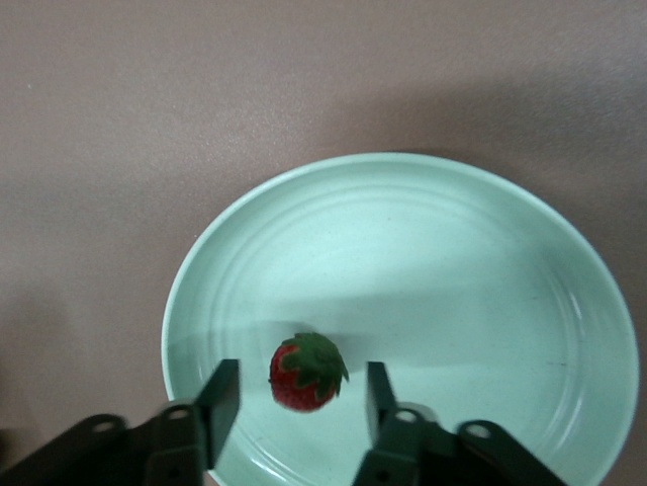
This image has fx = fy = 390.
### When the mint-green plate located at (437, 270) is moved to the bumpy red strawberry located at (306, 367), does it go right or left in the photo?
Left.

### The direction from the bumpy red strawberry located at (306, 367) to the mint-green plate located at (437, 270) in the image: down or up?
Up.

